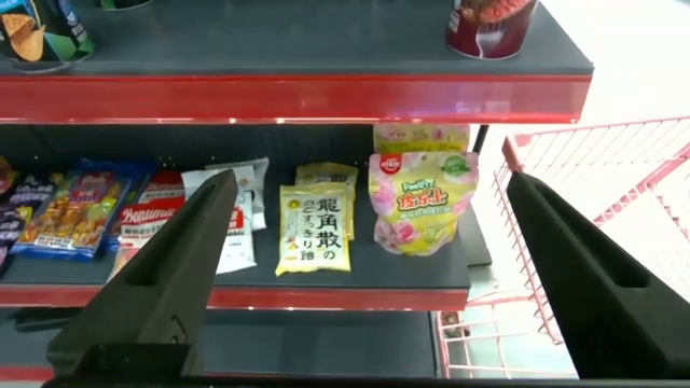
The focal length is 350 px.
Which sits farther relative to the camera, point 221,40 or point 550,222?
point 221,40

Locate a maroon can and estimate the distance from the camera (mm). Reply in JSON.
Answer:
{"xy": [491, 27], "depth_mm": 285}

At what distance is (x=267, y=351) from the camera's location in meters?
0.947

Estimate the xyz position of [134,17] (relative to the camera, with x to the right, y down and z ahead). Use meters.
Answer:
(-0.224, -0.189, 0.368)

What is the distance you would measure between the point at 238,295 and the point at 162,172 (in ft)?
1.151

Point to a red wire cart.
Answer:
(605,183)

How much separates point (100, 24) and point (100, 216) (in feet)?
1.477

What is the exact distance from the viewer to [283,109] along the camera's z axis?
30.5 cm

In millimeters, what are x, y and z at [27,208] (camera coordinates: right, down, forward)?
(-650, 26, 709)

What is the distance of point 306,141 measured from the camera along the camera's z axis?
29.73 inches

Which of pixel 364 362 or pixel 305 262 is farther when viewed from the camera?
pixel 364 362

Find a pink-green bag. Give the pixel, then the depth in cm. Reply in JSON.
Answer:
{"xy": [423, 199], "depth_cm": 58.9}

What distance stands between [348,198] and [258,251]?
210mm

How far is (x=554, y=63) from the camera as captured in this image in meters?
0.304

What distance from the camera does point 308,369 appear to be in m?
0.918

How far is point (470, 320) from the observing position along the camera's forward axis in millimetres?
1129

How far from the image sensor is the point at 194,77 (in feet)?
0.970

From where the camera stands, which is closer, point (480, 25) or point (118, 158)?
point (480, 25)

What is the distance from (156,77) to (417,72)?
222 mm

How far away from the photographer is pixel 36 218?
67.3 cm
